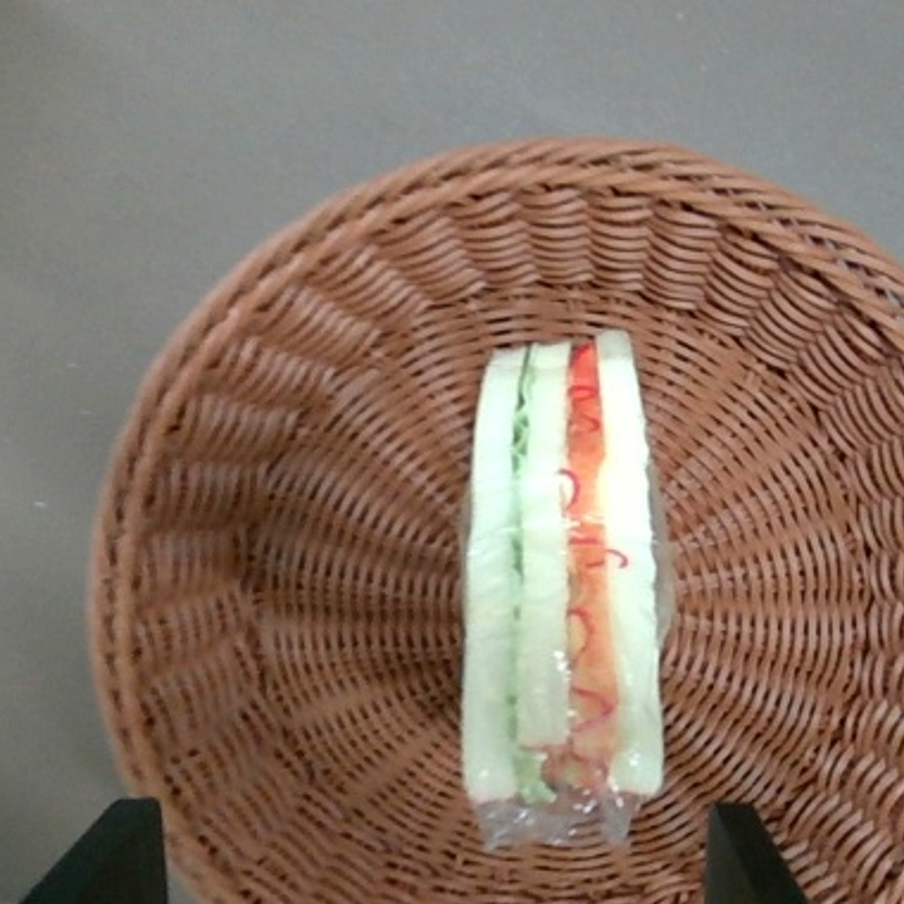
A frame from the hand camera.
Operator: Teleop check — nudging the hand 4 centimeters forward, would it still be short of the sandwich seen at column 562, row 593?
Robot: Yep
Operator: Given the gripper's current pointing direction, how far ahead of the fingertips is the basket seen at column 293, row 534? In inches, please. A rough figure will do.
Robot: Approximately 7 inches
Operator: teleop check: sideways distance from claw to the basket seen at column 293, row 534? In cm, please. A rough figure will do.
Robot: 6 centimeters left
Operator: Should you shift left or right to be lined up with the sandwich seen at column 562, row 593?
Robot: Right
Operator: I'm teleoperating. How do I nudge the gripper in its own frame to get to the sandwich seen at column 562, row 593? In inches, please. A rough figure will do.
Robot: 1 inch right; 1 inch up; 3 inches forward
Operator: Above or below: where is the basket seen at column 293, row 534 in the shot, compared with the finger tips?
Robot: Above
